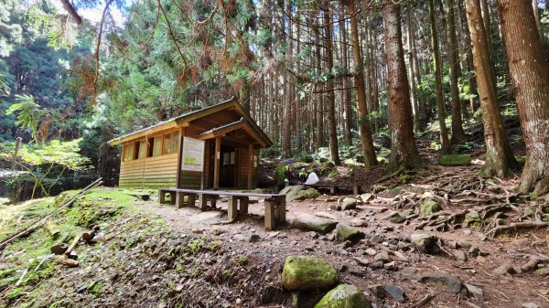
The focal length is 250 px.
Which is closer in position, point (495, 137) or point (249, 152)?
point (495, 137)

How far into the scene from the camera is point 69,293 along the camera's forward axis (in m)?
3.56

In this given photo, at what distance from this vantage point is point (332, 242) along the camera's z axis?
3.64 m

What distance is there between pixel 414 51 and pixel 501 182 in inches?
677

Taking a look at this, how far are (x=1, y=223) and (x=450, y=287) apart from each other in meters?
10.7

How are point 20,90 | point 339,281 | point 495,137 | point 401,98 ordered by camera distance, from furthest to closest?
1. point 20,90
2. point 401,98
3. point 495,137
4. point 339,281

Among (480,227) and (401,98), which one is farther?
(401,98)

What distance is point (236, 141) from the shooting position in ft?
37.4

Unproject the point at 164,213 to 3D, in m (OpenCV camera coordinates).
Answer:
(-2.53, 1.36, 5.81)

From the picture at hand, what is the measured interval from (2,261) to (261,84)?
1026cm

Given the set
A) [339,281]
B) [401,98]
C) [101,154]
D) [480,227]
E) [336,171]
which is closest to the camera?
[339,281]

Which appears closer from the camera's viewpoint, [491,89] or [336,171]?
[491,89]

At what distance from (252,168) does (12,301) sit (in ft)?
28.1

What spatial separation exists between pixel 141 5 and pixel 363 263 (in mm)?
5132

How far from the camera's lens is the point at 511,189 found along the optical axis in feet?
16.0

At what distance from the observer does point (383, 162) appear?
997 centimetres

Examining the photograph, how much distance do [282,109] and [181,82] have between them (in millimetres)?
18722

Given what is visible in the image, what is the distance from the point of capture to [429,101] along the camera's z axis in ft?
68.4

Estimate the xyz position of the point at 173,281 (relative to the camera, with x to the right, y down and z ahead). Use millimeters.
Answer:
(-1274, 1614, 3197)

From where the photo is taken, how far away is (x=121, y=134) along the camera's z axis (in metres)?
17.4

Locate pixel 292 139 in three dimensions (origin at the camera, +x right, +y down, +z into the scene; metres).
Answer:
(1.73, -1.42, 24.59)

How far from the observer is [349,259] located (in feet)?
10.1

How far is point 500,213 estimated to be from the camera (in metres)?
4.30
